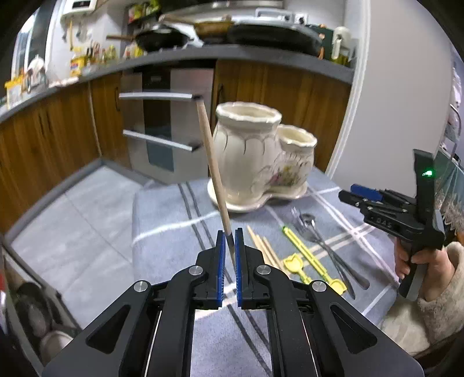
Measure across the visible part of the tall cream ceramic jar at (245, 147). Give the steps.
Physical span ≈ 15.4 cm
Endpoints: (241, 204), (249, 102)
Apparent span = √((249 − 241)² + (204 − 102)²) = 102 px
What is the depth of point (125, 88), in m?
0.688
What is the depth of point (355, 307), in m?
0.158
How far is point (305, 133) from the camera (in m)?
0.283
